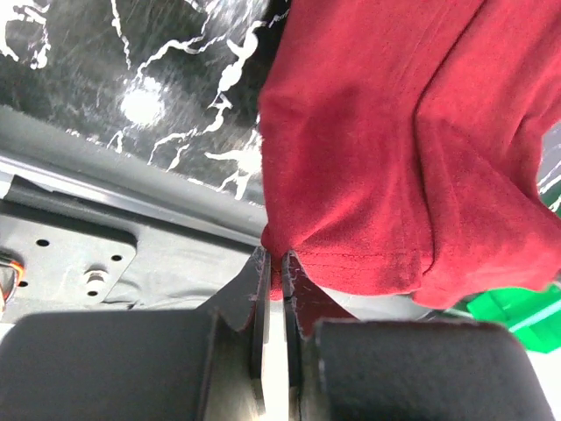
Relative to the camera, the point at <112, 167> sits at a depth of 18.3 cm.
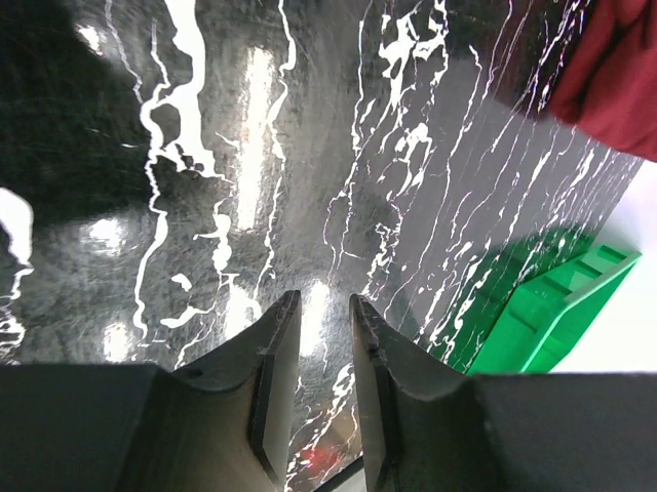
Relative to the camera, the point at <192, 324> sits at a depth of 18.6 cm.
